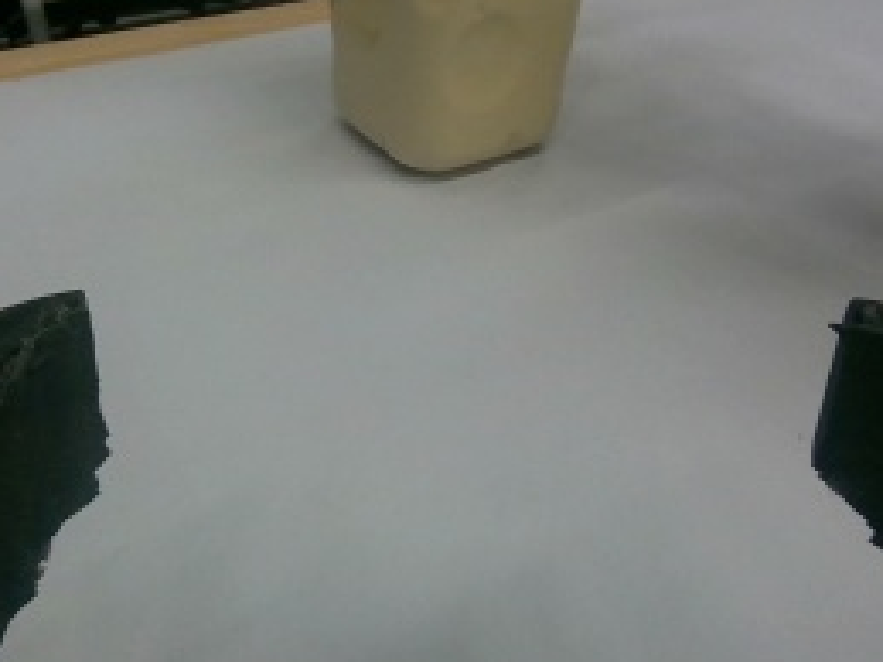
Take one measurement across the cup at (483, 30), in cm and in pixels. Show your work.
True size: about 9.9 cm
Edges: (332, 30), (574, 30)
Size in the image = 574 - 332 = 242 px
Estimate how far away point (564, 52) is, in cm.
29.9
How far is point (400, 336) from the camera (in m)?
0.236
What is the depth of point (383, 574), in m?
0.173
